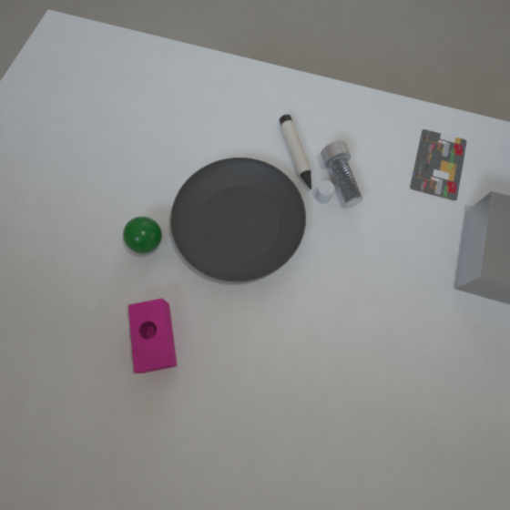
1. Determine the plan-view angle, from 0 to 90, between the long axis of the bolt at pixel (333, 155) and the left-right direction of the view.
75 degrees
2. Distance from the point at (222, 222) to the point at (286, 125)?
14 cm
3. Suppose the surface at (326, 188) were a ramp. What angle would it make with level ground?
1 degree
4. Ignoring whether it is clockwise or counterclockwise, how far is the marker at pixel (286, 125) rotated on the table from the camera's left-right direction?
74 degrees
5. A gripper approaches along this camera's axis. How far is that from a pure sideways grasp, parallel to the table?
72 degrees
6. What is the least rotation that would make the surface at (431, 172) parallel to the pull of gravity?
90 degrees
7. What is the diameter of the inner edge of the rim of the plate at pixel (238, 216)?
14 cm
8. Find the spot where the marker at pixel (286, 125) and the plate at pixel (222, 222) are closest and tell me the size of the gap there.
2 cm
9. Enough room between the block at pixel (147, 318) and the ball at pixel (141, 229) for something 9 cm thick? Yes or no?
no
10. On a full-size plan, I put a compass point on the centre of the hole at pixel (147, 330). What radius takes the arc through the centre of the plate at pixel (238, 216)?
15 cm
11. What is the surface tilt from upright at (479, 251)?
1 degree
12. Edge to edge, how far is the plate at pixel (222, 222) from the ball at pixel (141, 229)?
1 cm
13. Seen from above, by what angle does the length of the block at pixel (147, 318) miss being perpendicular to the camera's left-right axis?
10 degrees
